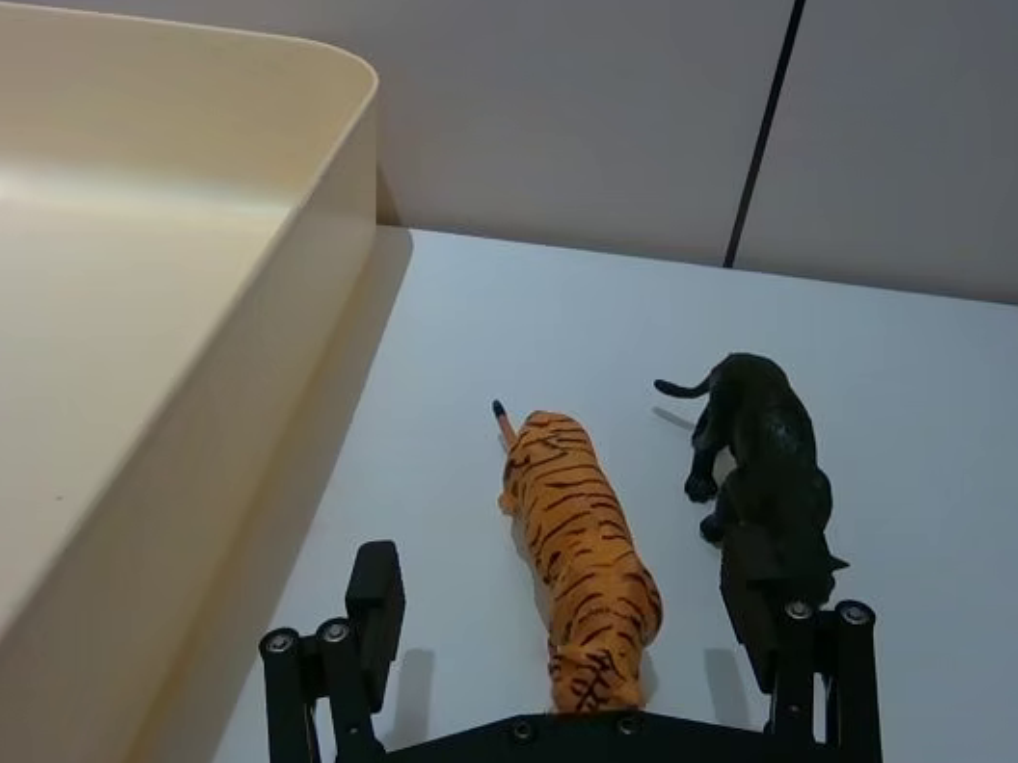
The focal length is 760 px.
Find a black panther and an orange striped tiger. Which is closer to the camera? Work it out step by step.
Black panther: at (770, 461), depth ≈ 20.4 cm
Orange striped tiger: at (577, 553), depth ≈ 17.5 cm
Depths: 17.5 < 20.4
Closer to the camera: orange striped tiger
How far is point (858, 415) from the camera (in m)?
0.30
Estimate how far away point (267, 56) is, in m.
0.32
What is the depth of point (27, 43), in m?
0.32
